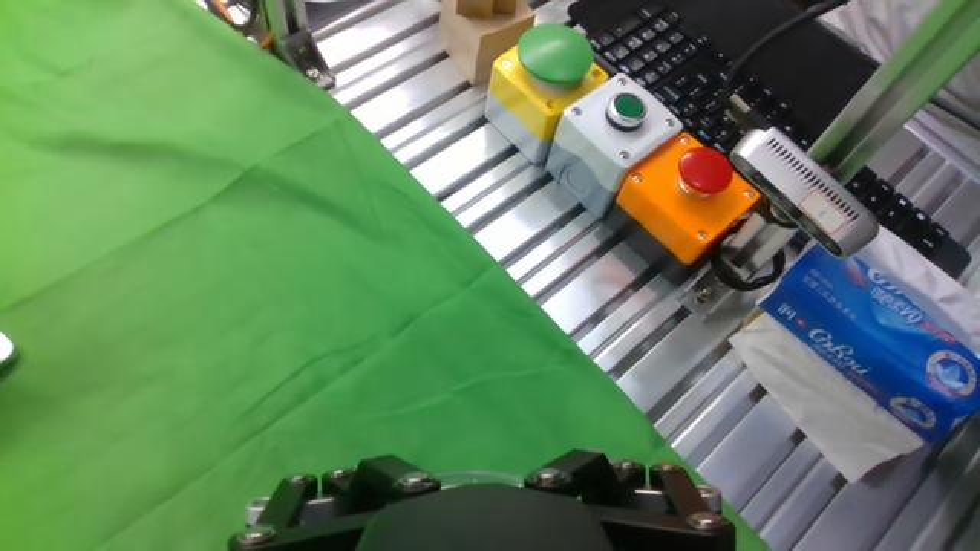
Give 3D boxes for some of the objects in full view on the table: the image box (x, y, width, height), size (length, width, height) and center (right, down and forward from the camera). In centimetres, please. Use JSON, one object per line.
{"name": "yellow push button box", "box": [485, 24, 123, 140], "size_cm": [7.2, 7.0, 8.7], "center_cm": [4.1, -14.9, 57.3]}

